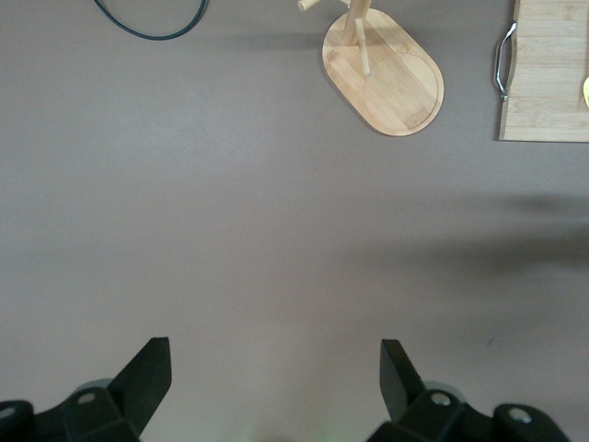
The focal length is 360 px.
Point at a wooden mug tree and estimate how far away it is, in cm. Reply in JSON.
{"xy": [383, 73], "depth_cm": 56.8}
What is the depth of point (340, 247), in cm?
62.9
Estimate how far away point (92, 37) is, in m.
0.587
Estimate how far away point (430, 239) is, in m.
0.619
